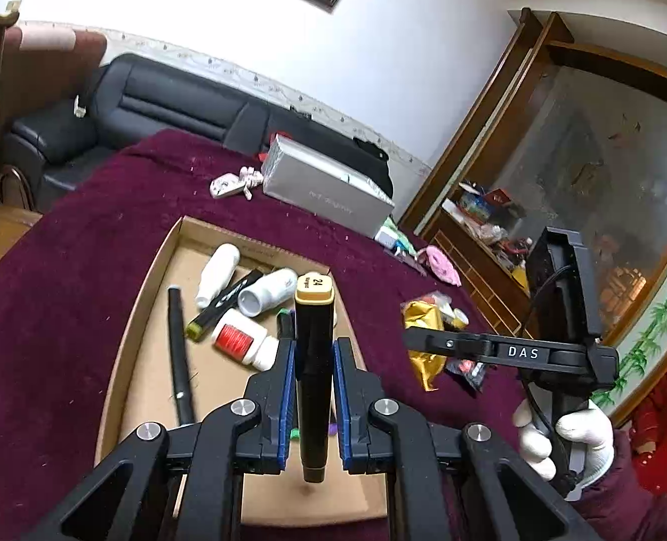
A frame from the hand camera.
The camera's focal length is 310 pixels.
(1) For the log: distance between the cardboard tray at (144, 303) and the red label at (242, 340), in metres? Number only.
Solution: 0.085
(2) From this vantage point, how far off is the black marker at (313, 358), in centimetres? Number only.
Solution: 10.8
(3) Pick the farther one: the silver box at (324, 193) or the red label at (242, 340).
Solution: silver box
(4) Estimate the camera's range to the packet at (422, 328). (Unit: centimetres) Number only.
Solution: 22.8
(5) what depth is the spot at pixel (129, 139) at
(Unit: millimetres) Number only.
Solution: 1100
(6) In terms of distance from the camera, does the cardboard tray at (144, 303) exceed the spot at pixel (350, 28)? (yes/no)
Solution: no
